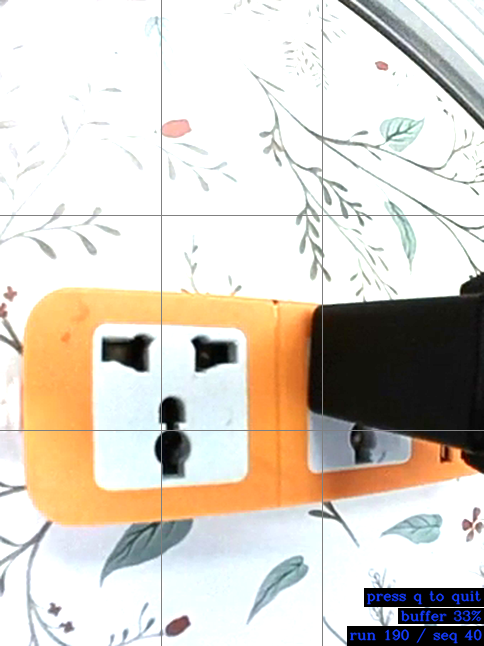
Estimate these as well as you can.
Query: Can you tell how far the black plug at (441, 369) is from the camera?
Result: ~7.9 centimetres
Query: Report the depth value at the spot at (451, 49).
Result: ~21.5 centimetres
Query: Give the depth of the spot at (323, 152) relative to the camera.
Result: ~16.4 centimetres
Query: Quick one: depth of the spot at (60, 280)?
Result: ~12.2 centimetres
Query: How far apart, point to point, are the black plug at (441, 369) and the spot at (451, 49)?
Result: ~21.9 centimetres
